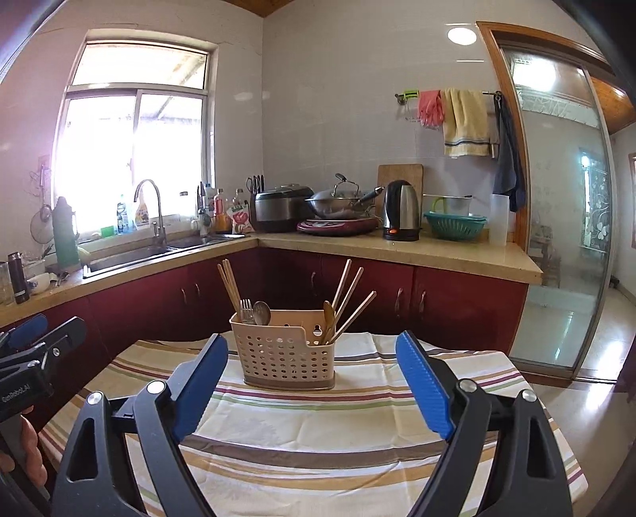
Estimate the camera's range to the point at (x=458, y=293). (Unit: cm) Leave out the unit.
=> 62.7
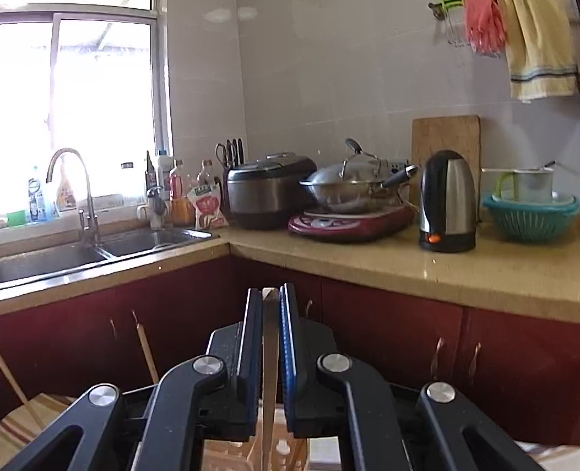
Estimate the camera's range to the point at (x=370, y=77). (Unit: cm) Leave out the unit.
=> 117.3
